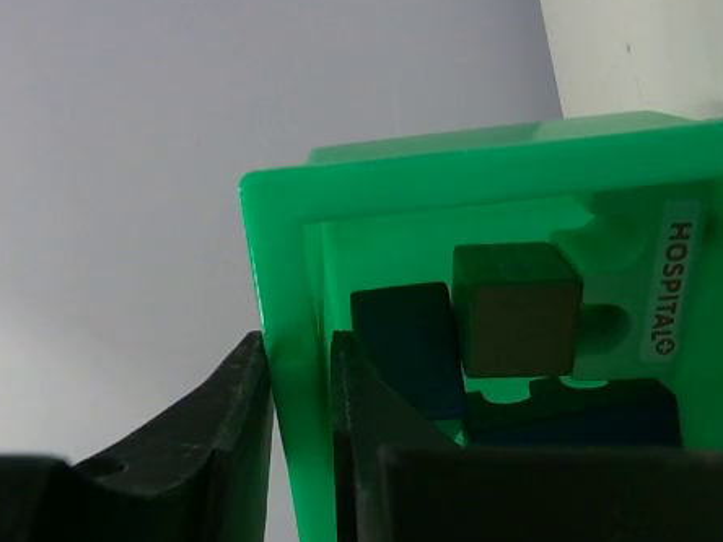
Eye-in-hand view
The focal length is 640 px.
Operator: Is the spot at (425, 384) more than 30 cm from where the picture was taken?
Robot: No
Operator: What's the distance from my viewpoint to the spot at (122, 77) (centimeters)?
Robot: Around 50.9 cm
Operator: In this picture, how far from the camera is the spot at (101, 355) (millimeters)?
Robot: Around 564 mm
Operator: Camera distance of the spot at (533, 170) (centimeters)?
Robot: Around 11.4 cm
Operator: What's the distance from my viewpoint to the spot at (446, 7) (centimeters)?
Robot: Around 49.6 cm
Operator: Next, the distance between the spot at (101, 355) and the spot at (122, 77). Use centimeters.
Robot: Around 24.5 cm
